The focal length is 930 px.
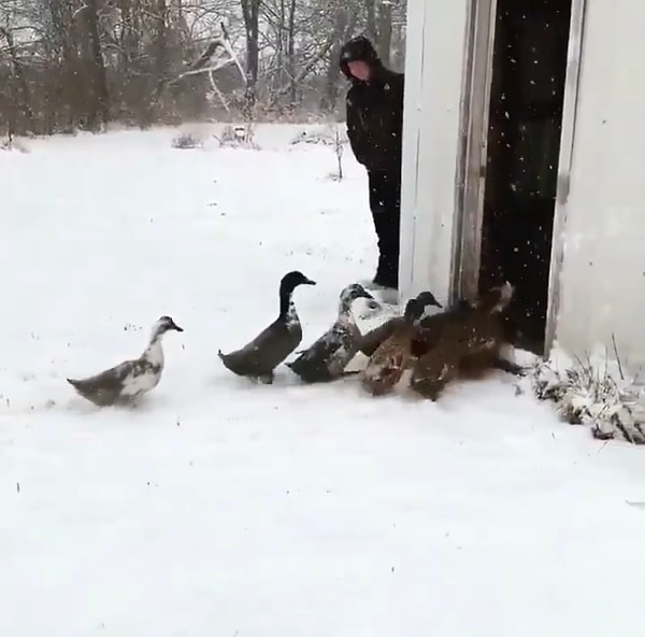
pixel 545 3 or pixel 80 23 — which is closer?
pixel 545 3

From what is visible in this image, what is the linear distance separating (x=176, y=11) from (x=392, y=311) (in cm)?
1786

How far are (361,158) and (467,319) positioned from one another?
258cm

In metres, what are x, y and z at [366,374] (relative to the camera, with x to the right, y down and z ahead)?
(0.26, 0.34, 5.62)

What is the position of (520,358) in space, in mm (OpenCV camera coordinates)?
(1305, 265, 6117)

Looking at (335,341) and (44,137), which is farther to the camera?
(44,137)

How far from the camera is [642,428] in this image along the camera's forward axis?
188 inches

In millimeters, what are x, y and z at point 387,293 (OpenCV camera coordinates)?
(557, -216, 7957)

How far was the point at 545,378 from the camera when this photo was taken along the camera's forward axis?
544 centimetres

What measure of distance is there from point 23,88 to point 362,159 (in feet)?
44.9

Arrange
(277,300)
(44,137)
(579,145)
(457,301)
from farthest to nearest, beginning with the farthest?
(44,137) > (277,300) > (457,301) > (579,145)

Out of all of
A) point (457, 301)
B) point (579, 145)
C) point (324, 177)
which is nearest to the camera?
point (579, 145)

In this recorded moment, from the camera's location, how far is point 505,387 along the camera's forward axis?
568 centimetres

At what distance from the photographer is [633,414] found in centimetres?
478

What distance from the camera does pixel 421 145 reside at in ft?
21.8

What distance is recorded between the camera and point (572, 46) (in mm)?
5277

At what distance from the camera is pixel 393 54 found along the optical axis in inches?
982

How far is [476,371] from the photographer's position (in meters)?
5.84

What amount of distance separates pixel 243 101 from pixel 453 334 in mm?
17074

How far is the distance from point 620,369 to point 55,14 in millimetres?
18807

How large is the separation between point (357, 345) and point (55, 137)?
1395 cm

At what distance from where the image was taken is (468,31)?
20.1ft

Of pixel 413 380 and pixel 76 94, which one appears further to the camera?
pixel 76 94
